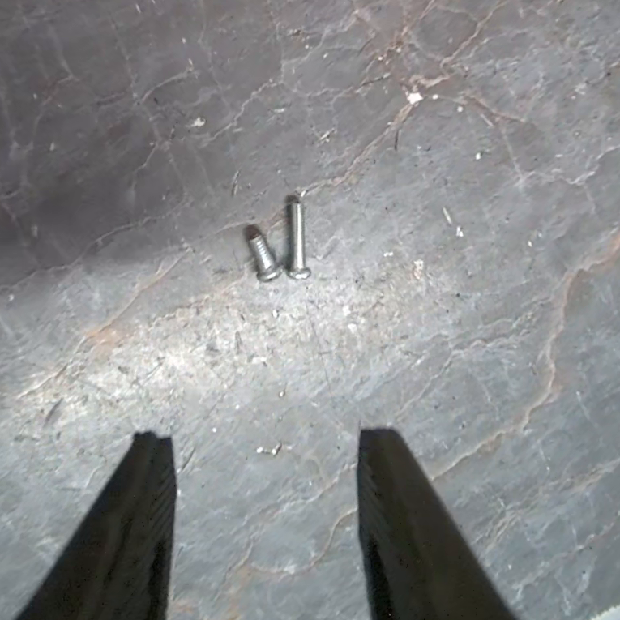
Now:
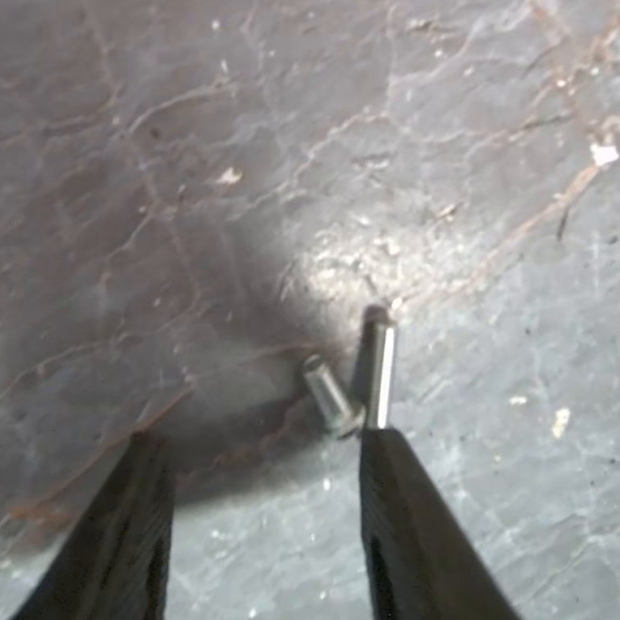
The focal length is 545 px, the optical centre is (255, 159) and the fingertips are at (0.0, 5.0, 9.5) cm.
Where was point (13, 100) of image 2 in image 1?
[81, 87]
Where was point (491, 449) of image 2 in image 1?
[376, 288]
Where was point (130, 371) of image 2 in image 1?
[151, 241]
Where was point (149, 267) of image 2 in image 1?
[158, 177]
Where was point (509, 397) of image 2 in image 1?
[382, 252]
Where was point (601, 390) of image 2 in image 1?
[441, 246]
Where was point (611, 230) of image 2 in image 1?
[427, 142]
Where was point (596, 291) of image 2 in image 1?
[425, 181]
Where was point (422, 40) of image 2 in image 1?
[297, 40]
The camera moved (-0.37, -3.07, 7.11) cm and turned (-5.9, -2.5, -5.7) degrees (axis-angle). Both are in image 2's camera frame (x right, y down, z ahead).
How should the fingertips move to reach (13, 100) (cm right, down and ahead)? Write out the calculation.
Same point in image 1: (81, 87)
Lens distortion: small
Corrected for the turn = (81, 87) rotated by (5.9, 2.5, 5.7) degrees = (114, 14)
Disparity in x = 114 - 13 = 101 px
Pixels from centre = 114 - 255 = -141 px
Depth = (focal length * move right - pixels from centre * move ahead) / disparity = (545 * (-0.37) - (-141) * 7.11) / 101 = (-201.65 - (-1002.51)) / 101 = 800.86 / 101 = 7.9 cm
Right of the camera = (x - centre x) * depth / focal length = (13 - 255) * 7.9 / 545 = -3.5 cm
Down from the camera = (y - centre y) * depth / focal length = (100 - 159) * 7.9 / 545 = -0.9 cm
From the fingertips = (right, down, depth) - fingertips = (-3.5, -0.9, 7.9) - (0.0, 5.0, 9.5) = (-3.5, -5.9, -1.6) cm
Is that point where the fingertips would close? no
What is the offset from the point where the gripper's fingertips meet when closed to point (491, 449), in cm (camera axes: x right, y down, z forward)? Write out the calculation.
Same point in image 1: (376, 288)
Lens distortion: small
Corrected for the turn = (376, 288) rotated by (5.9, 2.5, 5.7) degrees = (388, 243)
Disparity in y = 243 - 449 = -206 px
Pixels from centre = 243 - 159 = 84 px
Depth = (focal length * move down - pixels from centre * move ahead) / disparity = (545 * (-3.07) - 84 * 7.11) / (-206) = (-1673.15 - 597.24) / (-206) = -2270.39 / (-206) = 11.0 cm
Right of the camera ≈ 4.8 cm
Down from the camera ≈ 5.5 cm
From the fingertips = (right, down, depth) - fingertips = (4.8, 5.5, 11.0) - (0.0, 5.0, 9.5) = (4.8, 0.5, 1.5) cm
Is that point where the fingertips would close? maybe
